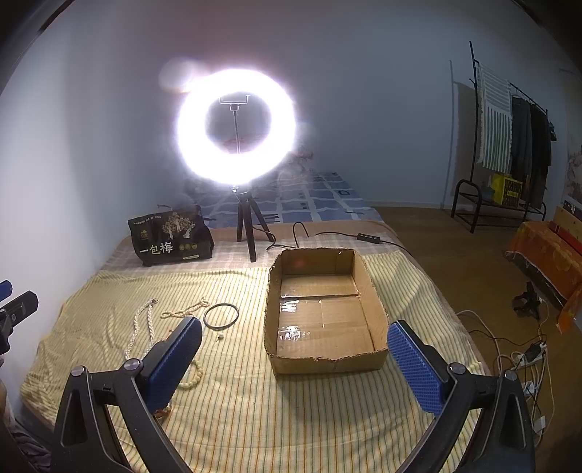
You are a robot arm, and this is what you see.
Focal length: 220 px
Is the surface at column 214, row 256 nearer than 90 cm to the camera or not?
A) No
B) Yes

B

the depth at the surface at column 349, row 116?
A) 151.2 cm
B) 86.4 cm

A

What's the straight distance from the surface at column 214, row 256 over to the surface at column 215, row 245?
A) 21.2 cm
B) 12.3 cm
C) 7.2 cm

C

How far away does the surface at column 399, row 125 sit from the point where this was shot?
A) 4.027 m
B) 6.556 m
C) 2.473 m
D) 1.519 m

D

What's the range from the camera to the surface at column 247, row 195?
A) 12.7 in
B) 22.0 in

B

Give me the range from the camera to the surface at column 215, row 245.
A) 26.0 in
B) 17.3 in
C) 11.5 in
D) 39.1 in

A

